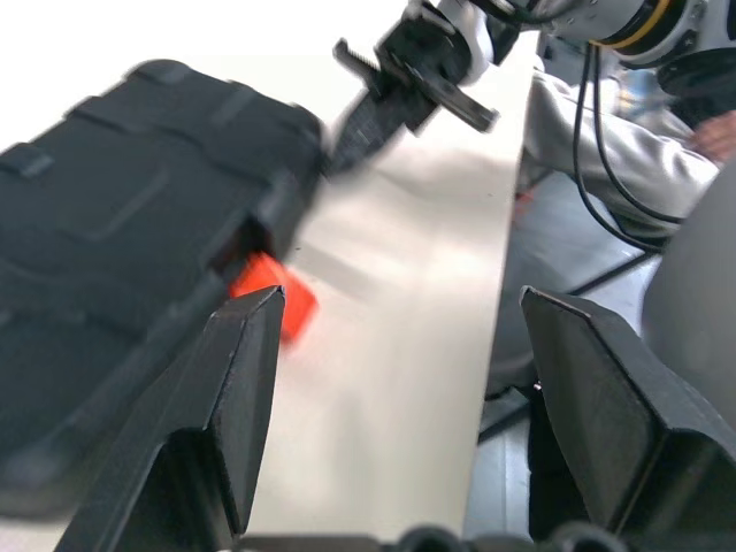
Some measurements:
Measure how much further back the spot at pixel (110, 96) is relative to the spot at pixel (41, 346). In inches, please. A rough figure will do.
4in
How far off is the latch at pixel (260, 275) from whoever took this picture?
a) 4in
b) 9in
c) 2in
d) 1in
b) 9in
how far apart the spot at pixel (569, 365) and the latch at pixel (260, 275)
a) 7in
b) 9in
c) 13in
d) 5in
a) 7in
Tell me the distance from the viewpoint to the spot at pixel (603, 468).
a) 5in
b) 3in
b) 3in
